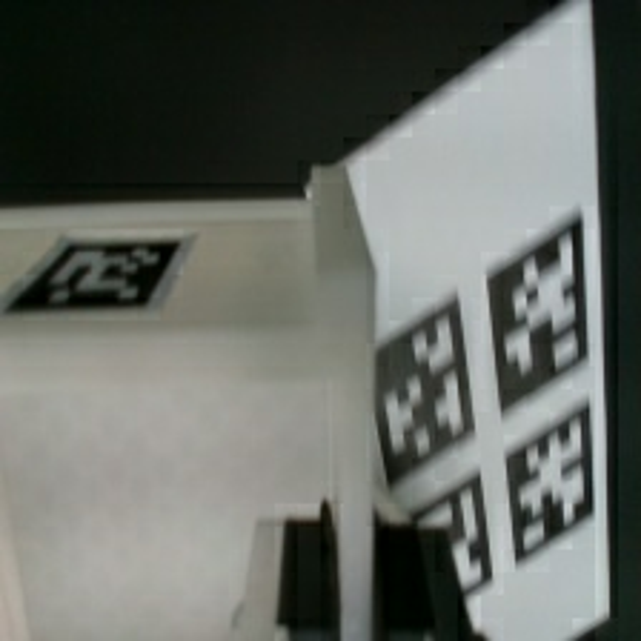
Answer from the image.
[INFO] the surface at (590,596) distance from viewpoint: 28.6 cm
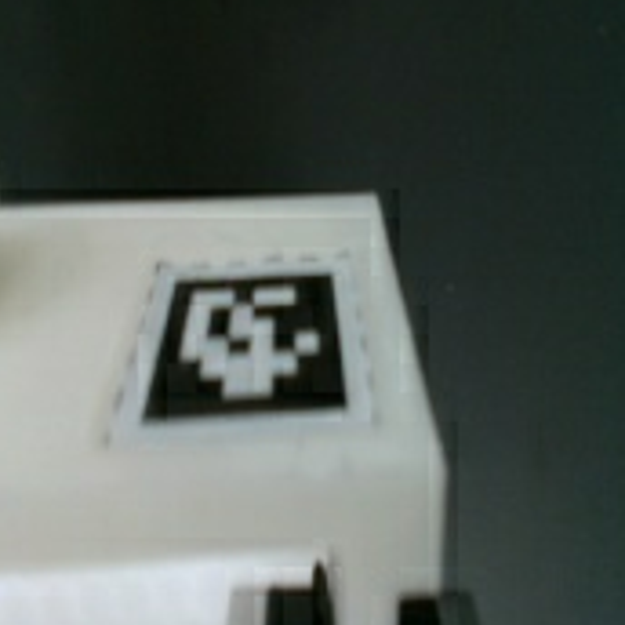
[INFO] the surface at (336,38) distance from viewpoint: 15.6 cm
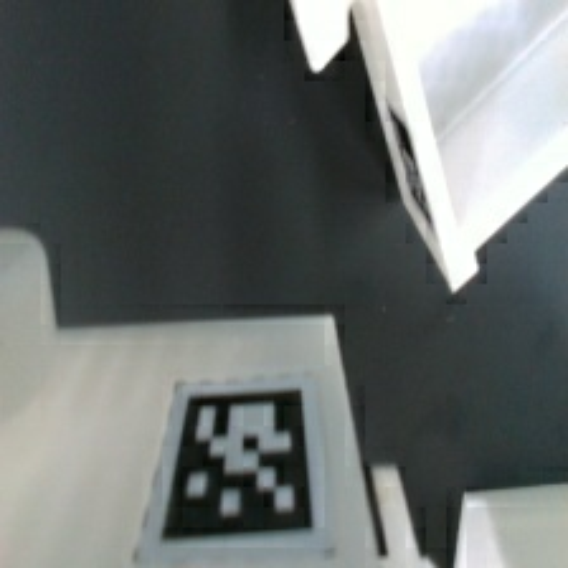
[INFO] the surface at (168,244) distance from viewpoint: 15.3 cm
